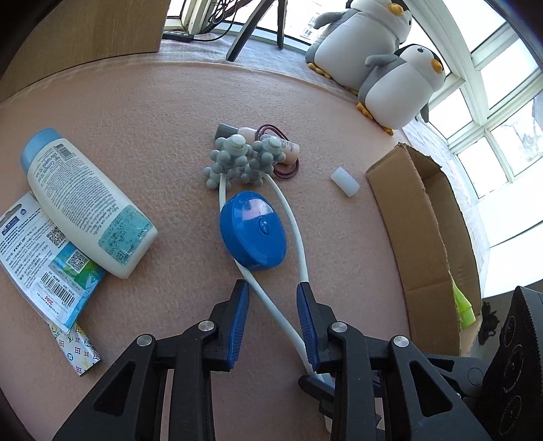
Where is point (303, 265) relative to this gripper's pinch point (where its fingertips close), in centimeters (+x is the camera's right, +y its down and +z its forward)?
(2.1, -1.1, 1.0)

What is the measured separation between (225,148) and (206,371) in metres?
0.110

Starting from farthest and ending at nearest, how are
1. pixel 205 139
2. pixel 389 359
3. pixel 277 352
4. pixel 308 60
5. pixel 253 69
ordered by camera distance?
pixel 308 60 → pixel 253 69 → pixel 205 139 → pixel 277 352 → pixel 389 359

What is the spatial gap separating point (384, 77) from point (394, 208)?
0.266 metres

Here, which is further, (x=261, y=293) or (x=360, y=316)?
(x=360, y=316)

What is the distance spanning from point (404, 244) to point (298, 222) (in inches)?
4.90

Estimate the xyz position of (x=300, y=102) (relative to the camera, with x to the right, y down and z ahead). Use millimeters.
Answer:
(37, -174, 243)

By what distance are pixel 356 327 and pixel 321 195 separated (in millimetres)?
122

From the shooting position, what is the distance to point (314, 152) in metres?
0.209

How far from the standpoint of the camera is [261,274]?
0.451 ft

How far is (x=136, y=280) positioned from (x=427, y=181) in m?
0.409

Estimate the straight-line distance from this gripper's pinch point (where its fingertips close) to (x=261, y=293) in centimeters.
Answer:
0.9

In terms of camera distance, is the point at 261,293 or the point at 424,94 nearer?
the point at 261,293

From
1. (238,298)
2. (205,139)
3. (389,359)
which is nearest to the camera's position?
(389,359)

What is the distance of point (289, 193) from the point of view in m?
0.173

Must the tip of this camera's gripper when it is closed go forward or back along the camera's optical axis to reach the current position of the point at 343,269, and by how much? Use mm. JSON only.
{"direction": "forward", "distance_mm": 38}

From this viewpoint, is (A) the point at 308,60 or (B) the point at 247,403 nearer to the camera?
(B) the point at 247,403

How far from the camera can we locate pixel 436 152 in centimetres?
60.7

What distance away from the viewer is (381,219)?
21.9 centimetres

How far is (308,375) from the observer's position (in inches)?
4.51

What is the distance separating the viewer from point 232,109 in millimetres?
185

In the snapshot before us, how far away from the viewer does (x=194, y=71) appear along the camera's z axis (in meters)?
0.189

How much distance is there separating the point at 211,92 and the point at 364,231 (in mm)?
221

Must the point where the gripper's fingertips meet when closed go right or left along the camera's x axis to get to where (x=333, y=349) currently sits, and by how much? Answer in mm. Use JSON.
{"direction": "right", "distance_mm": 24}

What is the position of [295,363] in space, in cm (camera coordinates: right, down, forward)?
(1.5, 9.1, 12.3)

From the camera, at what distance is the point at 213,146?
15.9 centimetres

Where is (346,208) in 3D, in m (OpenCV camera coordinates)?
(0.072, -0.022, 0.197)
